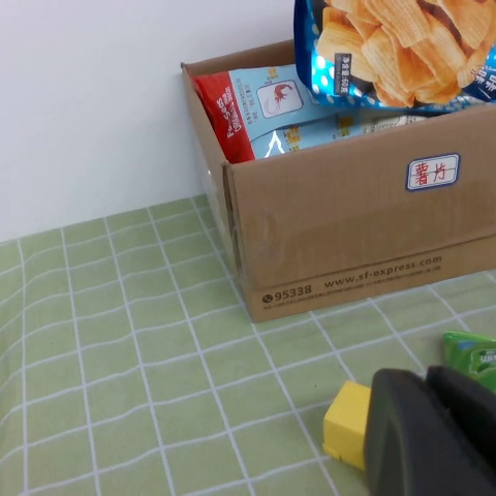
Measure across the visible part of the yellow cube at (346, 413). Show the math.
Real size ≈ 5.1 cm
Endpoints: (342, 461), (349, 381)
Size in pixels = sqrt((349 - 342)^2 + (461 - 381)^2) = 80 px
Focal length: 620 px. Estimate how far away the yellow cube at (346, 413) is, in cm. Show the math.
Depth = focal length * real size / size in pixels = 620 * 5.1 / 80 = 39.5 cm
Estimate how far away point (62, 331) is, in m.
0.573
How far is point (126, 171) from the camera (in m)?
0.682
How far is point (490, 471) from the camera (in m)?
0.078
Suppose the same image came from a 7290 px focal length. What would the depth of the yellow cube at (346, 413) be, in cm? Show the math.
Depth = focal length * real size / size in pixels = 7290 * 5.1 / 80 = 464.7 cm
